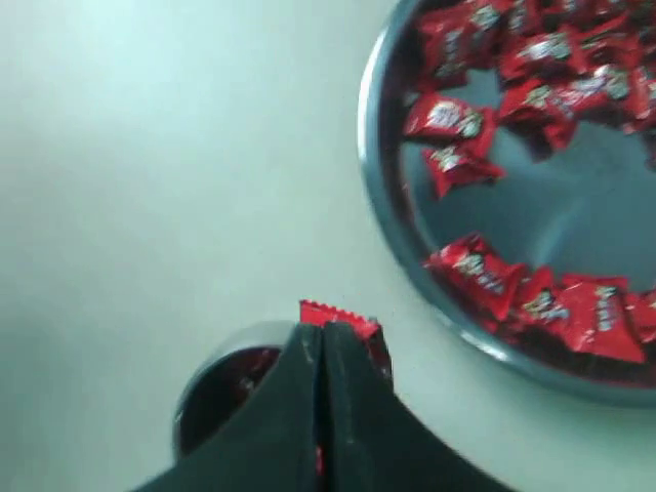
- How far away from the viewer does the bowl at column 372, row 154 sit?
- 23.0 centimetres
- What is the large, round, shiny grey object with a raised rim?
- It looks like a metal tray or plate.
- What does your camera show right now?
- My dark gripper is over a dark round container with a small red wrapped item at its fingers, next to a round metal tray holding many more red wrapped items on a pale surface.
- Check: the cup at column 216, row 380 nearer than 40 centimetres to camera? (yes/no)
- yes
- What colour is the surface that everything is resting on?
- It is a pale, greenish off-white.
